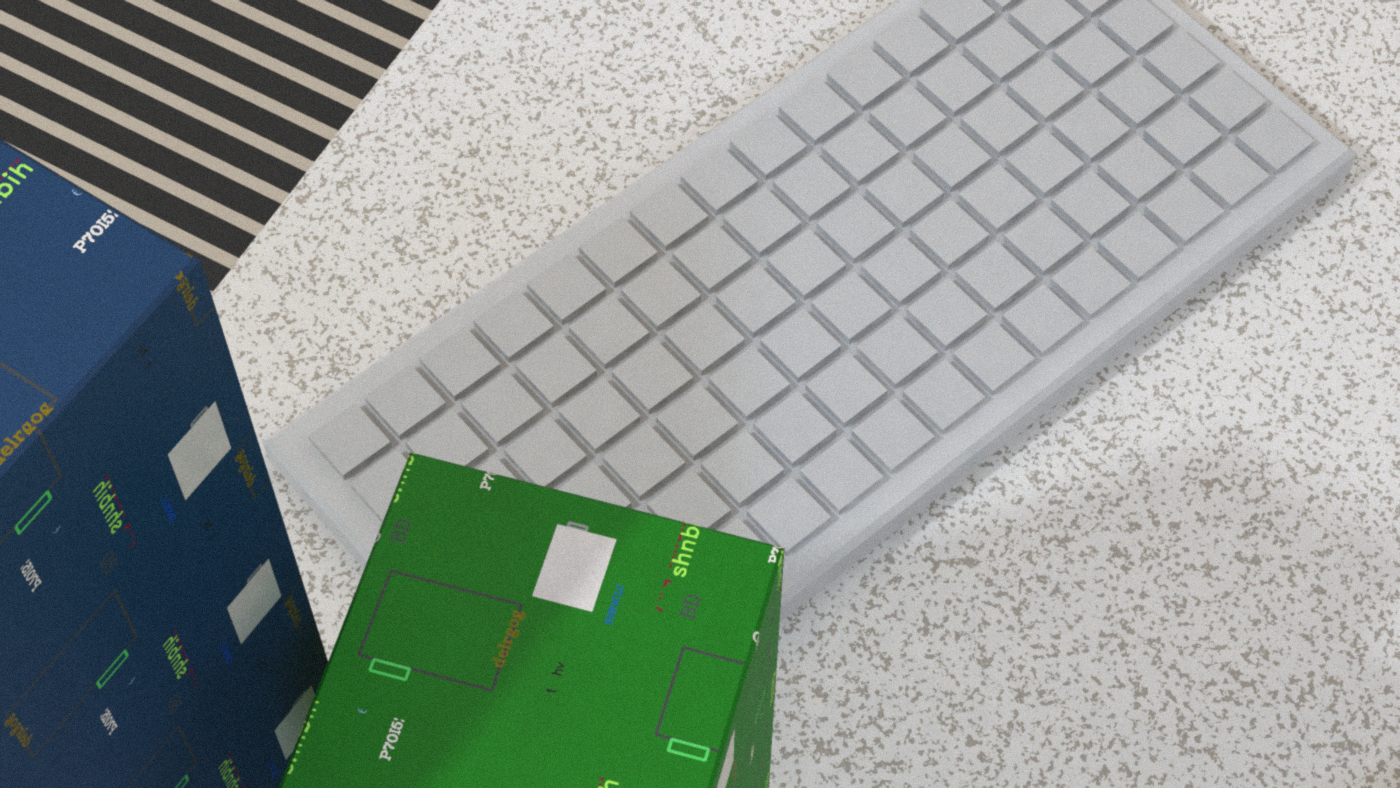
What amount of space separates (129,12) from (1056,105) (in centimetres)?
123.6

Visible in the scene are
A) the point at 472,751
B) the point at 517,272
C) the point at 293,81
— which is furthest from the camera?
the point at 293,81

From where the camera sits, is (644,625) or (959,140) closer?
(644,625)

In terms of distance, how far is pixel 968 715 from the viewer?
0.66m

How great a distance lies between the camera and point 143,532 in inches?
16.24

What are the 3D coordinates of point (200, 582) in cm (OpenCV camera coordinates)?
(-8.8, 3.3, 44.1)

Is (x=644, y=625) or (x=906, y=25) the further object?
(x=906, y=25)

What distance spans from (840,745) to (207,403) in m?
0.29

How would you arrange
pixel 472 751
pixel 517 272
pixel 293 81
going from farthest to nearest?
pixel 293 81 → pixel 517 272 → pixel 472 751

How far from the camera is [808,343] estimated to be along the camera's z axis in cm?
69.8

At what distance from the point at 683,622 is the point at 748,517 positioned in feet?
0.74

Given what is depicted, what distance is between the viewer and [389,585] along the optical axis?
0.45m

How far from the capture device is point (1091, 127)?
735 mm

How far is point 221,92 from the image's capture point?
5.921 ft

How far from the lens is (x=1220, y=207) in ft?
2.37

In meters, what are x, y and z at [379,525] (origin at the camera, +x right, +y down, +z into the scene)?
(-0.086, 0.035, 0.674)

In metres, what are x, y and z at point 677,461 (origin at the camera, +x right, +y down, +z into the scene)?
(-0.006, 0.018, 0.680)

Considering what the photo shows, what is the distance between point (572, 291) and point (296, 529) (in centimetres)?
10.2

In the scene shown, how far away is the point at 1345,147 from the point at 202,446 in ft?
1.40

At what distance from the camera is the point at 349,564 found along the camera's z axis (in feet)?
2.24

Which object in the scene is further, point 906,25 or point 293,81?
point 293,81

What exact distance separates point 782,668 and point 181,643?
0.821 ft

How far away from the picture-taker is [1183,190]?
2.376 feet
